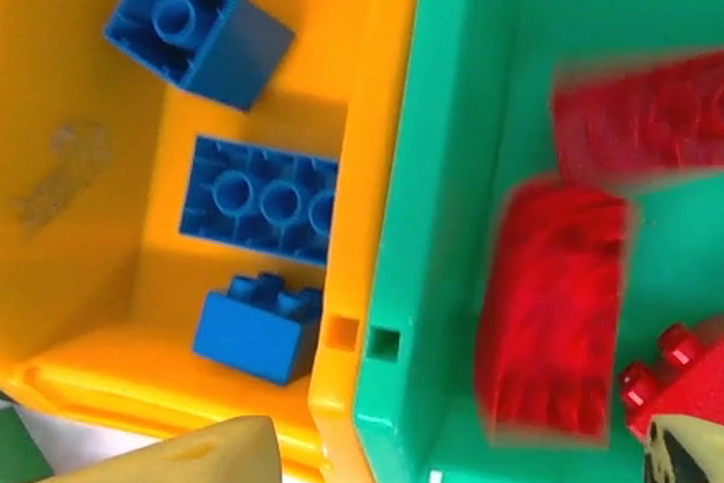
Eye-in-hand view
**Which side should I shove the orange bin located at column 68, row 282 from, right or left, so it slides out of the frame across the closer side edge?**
right

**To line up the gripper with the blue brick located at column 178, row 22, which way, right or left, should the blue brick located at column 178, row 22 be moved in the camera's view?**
right

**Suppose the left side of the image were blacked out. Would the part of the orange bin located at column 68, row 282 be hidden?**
yes

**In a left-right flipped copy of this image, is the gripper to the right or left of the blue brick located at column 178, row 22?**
left

